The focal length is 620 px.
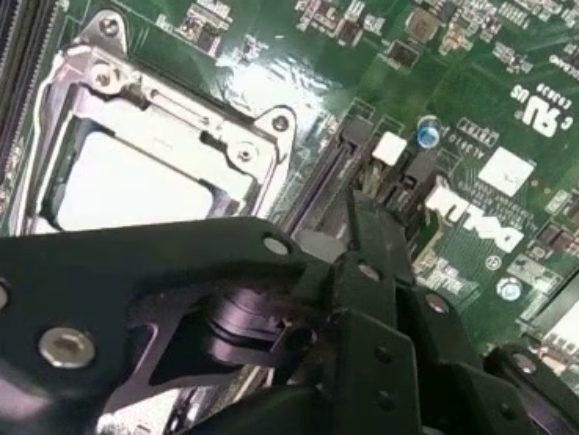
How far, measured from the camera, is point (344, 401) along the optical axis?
0.263 feet

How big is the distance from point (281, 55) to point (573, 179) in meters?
0.095

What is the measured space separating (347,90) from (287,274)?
8.3cm

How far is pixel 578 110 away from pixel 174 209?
12.5 cm

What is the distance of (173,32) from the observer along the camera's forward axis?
7.24 inches

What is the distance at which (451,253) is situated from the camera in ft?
0.665

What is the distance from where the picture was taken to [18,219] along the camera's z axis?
215 millimetres

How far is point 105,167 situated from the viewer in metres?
0.197

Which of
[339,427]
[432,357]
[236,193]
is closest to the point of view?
[339,427]

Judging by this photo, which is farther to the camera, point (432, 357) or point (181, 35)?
point (181, 35)

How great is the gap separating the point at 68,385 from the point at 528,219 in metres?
0.162

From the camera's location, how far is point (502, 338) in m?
0.214

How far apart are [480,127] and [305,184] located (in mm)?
56

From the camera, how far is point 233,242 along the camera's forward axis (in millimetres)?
113

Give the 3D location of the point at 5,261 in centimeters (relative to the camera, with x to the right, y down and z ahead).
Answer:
(-3.7, 0.6, 8.1)

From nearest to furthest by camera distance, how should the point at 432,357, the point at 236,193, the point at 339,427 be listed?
the point at 339,427
the point at 432,357
the point at 236,193

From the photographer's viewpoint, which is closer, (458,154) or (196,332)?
(196,332)

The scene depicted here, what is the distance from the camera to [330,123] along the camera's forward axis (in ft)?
0.620

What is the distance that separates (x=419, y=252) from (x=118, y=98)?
0.099m

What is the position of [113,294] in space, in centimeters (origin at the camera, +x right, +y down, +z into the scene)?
(-2.4, 1.1, 8.5)

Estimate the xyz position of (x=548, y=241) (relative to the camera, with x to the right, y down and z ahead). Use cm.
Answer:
(8.3, 0.8, 19.5)

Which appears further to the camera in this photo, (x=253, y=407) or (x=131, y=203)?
(x=131, y=203)

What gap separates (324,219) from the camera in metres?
0.201
